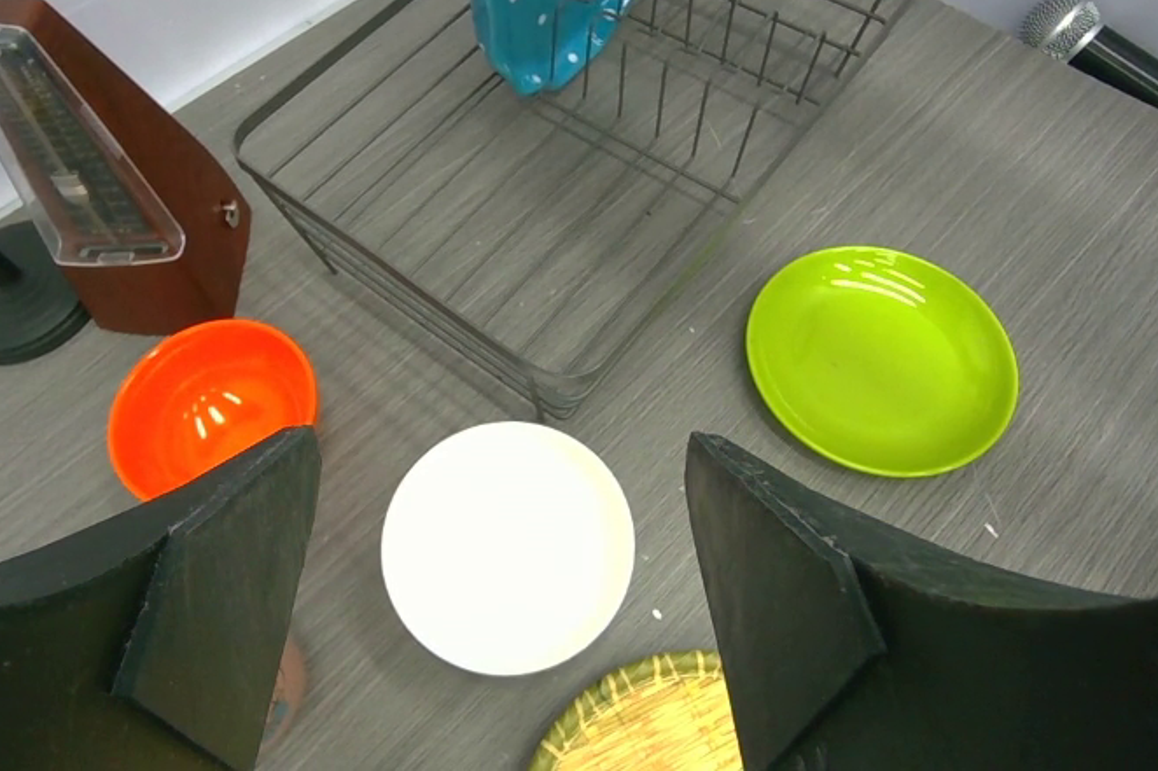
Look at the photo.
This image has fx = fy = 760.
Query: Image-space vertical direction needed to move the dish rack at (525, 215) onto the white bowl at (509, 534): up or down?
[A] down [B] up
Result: A
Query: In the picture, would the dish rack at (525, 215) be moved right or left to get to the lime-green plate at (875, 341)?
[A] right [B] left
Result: A
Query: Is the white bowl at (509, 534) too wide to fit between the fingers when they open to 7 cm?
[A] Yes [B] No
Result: A
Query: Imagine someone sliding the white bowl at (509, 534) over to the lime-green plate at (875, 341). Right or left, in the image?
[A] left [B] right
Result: B
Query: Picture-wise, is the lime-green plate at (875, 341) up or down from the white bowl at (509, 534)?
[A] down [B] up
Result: B
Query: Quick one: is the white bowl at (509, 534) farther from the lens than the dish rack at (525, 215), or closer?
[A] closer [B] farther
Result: A
